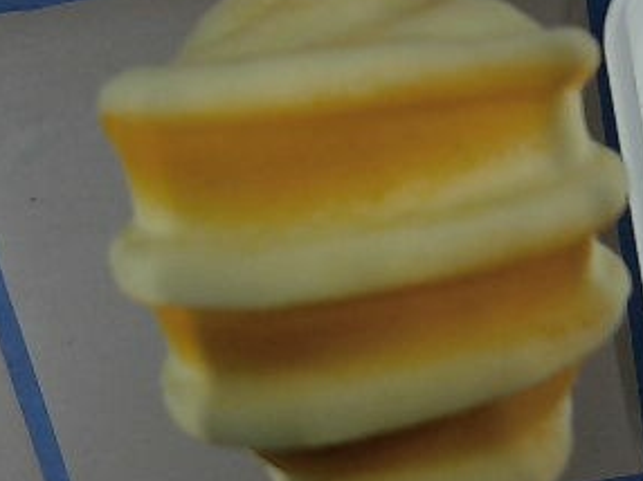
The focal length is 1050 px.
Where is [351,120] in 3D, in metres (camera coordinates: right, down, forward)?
(0.003, -0.013, 0.109)

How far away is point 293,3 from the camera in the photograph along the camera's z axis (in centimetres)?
11.8

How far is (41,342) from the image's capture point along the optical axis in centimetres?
40.8

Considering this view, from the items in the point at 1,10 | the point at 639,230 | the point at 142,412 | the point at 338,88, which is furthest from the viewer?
the point at 142,412

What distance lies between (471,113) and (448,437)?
3.8 cm

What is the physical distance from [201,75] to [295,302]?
0.027 meters

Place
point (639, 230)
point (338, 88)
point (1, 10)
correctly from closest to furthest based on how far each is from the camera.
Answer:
1. point (338, 88)
2. point (1, 10)
3. point (639, 230)

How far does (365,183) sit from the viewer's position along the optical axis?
112mm

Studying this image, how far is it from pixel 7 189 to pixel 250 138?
0.293m

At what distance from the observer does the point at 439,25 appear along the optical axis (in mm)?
113

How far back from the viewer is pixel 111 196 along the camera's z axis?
0.385 m

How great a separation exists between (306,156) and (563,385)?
4.4 cm

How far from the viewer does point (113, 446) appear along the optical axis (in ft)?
1.397

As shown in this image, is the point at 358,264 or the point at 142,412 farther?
the point at 142,412

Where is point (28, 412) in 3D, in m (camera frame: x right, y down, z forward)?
(-0.116, 0.067, 0.420)

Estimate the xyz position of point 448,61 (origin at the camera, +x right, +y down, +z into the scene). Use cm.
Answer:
(1.4, -1.9, 11.0)

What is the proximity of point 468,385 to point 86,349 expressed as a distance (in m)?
0.312

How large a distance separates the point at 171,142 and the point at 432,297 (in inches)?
1.30

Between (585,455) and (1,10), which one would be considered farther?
(585,455)

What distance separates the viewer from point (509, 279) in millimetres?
117

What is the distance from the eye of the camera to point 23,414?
0.421m

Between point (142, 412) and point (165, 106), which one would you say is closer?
point (165, 106)

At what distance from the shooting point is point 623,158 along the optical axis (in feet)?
1.222
